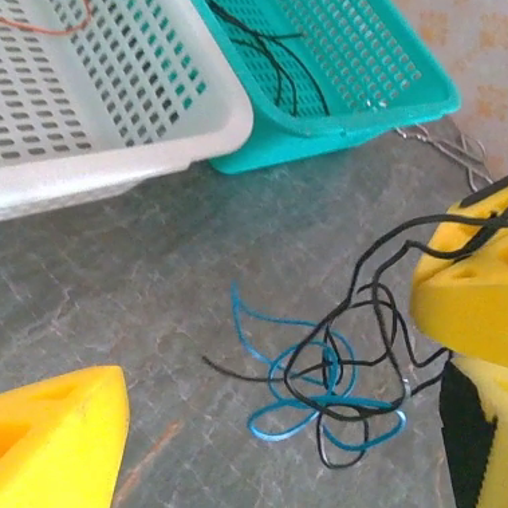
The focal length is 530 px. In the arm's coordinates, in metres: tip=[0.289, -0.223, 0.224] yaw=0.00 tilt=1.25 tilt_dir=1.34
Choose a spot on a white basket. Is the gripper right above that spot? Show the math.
White basket: pixel (44, 123)
Spot straight below the gripper: below the picture
Offset right in the picture ≈ -0.057 m
Offset up in the picture ≈ 0.224 m
Picture right, in the arm's axes = (cos(yaw), sin(yaw)) = (cos(0.00), sin(0.00)) = (1.000, 0.000)
Picture up, in the arm's axes = (-sin(yaw), cos(yaw)) = (0.000, 1.000)
Move = offset right × picture right + offset up × picture up = -0.057 × (1.000, 0.000) + 0.224 × (0.000, 1.000) = (-0.057, 0.224) m
New position = tip + move = (0.289, -0.223) + (-0.057, 0.224) = (0.232, 0.001) m
Distance to move = √((-0.057)² + 0.224²) = 0.231 m
Lined up (within 0.02 m)? 0.231 ≥ 0.02, so no
